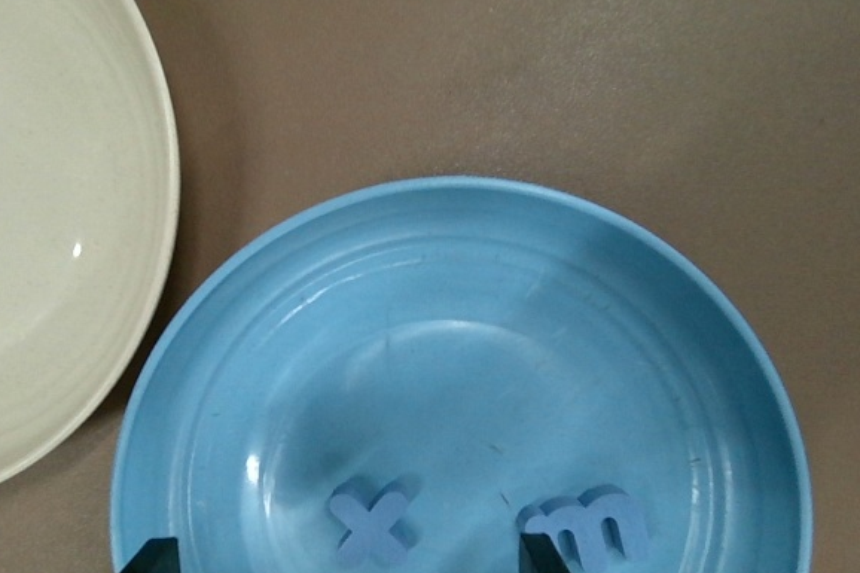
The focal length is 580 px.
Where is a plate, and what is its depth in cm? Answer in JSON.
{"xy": [473, 320], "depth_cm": 18.0}
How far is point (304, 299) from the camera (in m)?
0.177
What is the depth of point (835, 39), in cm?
17.4
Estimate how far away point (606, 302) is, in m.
0.174
